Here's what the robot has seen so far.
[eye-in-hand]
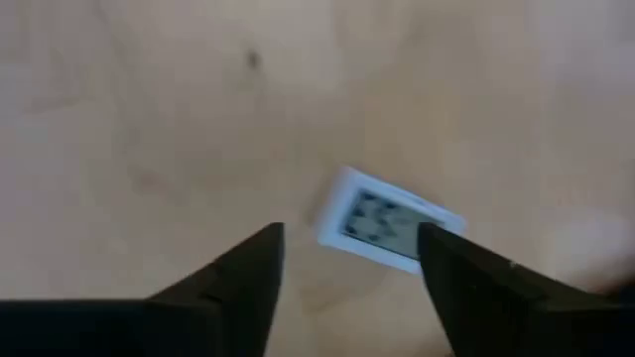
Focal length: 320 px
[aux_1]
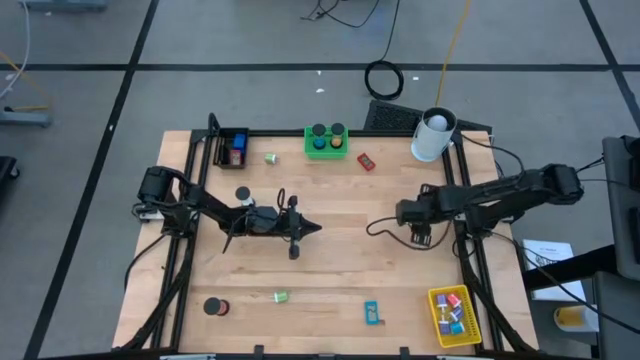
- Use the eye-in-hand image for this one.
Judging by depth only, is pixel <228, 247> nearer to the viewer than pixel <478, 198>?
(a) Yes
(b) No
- (a)
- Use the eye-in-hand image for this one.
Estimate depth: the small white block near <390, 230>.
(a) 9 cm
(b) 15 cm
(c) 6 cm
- (b)
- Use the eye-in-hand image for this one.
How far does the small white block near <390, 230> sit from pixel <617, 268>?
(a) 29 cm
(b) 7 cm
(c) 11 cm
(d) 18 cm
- (d)
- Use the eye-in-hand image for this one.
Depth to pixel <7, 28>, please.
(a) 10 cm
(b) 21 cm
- (a)
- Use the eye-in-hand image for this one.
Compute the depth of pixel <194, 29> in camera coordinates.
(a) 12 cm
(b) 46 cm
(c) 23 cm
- (a)
